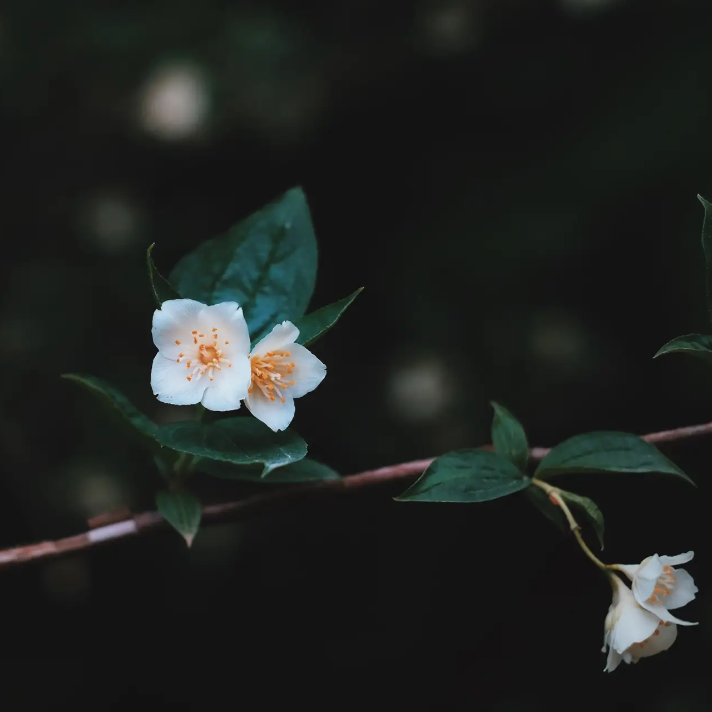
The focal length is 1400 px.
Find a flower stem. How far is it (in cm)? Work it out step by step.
Pixel: (570, 521)
Opposite edges: (535, 478), (604, 571)
Span in the image = √((604 − 535)² + (571 − 478)²) = 116 px
Physical span ≈ 3.4 cm
Distance from the camera = focal length × physical span ÷ span in the image = 1400 × 3.4 ÷ 116 = 41.0 cm
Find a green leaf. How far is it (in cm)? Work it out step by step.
Pixel: (607, 456)
Opposite edges: (545, 456), (692, 481)
Span in the image = √((692 − 545)² + (481 − 456)²) = 149 px
Physical span ≈ 4.3 cm
Distance from the camera = focal length × physical span ÷ span in the image = 1400 × 4.3 ÷ 149 = 40.4 cm
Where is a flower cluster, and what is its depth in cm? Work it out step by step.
Pixel: (230, 361)
Opposite edges: (151, 335), (315, 386)
Span in the image = √((315 − 151)² + (386 − 335)²) = 172 px
Physical span ≈ 4.9 cm
Distance from the camera = focal length × physical span ÷ span in the image = 1400 × 4.9 ÷ 172 = 39.9 cm
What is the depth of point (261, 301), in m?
0.431
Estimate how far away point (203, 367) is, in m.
0.396
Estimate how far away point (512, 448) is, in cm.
41.9
